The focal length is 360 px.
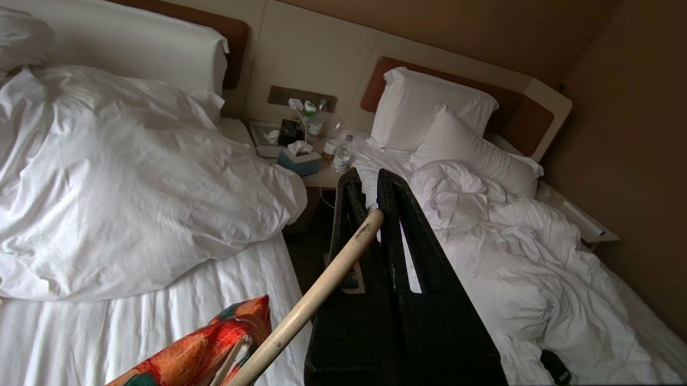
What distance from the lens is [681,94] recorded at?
1.90m

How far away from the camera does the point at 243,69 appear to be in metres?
1.60

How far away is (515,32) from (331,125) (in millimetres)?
1152

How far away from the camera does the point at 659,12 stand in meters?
1.99

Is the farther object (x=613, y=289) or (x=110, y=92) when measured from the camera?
(x=613, y=289)

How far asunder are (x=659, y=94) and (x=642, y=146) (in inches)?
11.18

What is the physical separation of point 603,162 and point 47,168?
2664 mm

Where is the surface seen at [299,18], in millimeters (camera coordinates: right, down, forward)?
(-188, -732, 1536)

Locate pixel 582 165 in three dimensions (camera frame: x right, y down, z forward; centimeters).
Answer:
(154.0, -17.9, 235.1)

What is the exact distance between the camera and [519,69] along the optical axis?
2.21 metres

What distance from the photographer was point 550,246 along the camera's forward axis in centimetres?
132.3

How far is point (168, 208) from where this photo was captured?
86.4 centimetres

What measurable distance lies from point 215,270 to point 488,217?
1125 mm

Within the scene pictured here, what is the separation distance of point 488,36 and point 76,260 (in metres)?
2.05

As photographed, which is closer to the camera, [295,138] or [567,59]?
[295,138]

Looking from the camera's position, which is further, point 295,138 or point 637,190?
point 637,190

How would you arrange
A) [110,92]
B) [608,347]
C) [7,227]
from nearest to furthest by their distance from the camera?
[7,227]
[110,92]
[608,347]

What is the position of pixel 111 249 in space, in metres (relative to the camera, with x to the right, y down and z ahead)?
(-0.512, 0.125, 0.804)

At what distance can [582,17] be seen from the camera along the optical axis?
6.932 feet

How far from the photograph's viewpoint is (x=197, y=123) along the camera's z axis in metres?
1.21

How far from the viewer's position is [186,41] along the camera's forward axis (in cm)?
126.3

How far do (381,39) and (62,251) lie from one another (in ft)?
4.92

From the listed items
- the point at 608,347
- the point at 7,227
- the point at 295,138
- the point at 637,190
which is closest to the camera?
the point at 7,227
